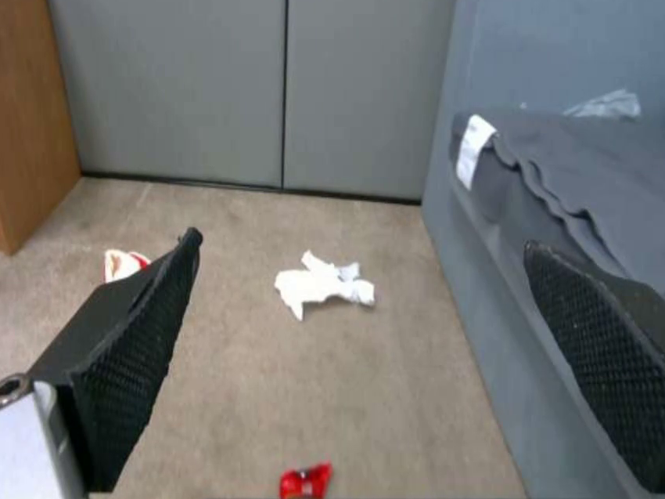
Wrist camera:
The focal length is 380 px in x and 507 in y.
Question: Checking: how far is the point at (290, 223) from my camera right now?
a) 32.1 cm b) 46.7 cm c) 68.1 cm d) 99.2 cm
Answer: d

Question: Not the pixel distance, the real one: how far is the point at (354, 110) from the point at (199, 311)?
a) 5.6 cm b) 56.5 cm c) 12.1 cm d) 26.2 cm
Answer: b

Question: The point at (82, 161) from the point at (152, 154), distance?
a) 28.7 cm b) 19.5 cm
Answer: b

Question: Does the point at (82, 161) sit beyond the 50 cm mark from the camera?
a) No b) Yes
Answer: b

